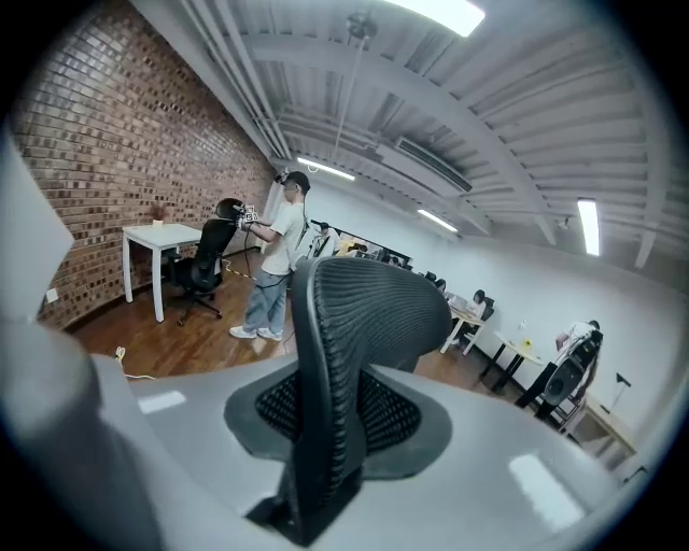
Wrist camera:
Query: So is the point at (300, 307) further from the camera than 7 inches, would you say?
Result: no
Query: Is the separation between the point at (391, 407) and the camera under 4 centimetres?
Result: no
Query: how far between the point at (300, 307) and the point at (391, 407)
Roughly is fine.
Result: The point at (391, 407) lies at a distance from the point at (300, 307) of about 3 inches.
